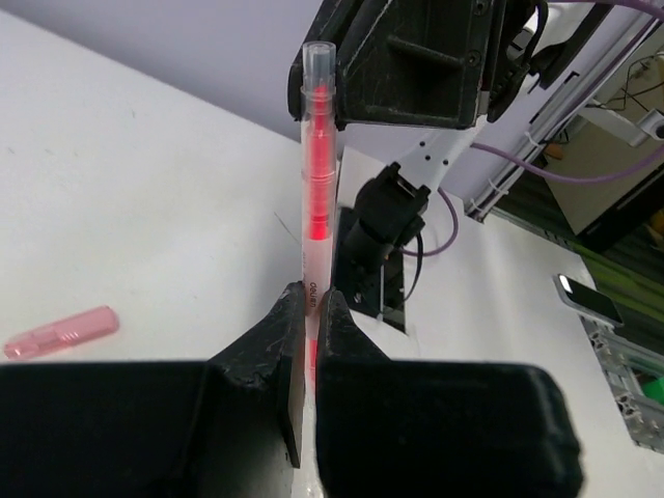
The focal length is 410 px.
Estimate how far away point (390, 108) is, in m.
0.14
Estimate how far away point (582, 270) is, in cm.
89.7
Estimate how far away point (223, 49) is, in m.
0.69
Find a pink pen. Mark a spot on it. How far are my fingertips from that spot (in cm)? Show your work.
Where the fingertips would meet: pixel (315, 298), depth ~ 14.9 cm
Pink pen: pixel (98, 322), depth ~ 37.5 cm
Ahead = object depth - fingertip depth = 37.5 - 14.9 = 22.6 cm
Right of the fingertips ~ -21.1 cm
Down from the fingertips ~ 4.8 cm
Straight-line distance = sqrt(ahead**2 + right**2 + down**2) = sqrt(22.6**2 + (-21.1)**2 + 4.8**2) = 31.3 cm
